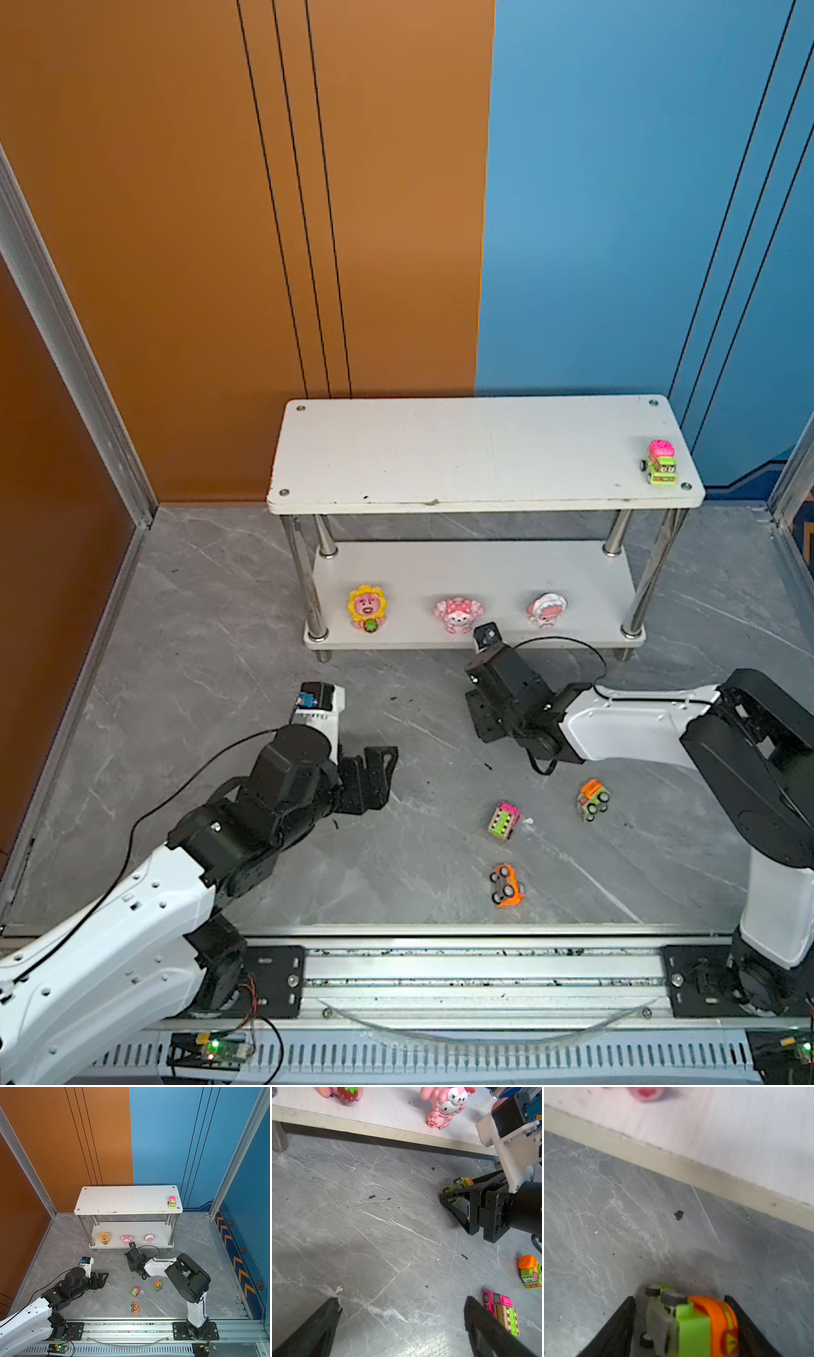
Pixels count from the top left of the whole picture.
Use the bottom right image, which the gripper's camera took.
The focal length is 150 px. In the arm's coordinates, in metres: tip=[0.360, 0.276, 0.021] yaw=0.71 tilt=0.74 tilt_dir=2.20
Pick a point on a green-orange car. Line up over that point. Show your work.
Green-orange car: pixel (693, 1326)
Going straight down, the gripper lands at: (678, 1304)
Offset right in the image ≈ 0.003 m
Offset up in the image ≈ 0.001 m
Image right, in the arm's axes = (cos(yaw), sin(yaw)) = (cos(0.71), sin(0.71)) = (0.758, 0.652)
Image up, in the arm's axes = (-sin(yaw), cos(yaw)) = (-0.652, 0.758)
Move = offset right · image right + offset up · image up = 0.003 · (0.758, 0.652) + 0.001 · (-0.652, 0.758) = (0.002, 0.003) m
New position = tip + move = (0.360, 0.276) + (0.002, 0.003) = (0.362, 0.279) m
Length of the move = √(0.002² + 0.003²) = 0.004 m
Lined up already (within 0.02 m)? 0.004 < 0.02, so yes
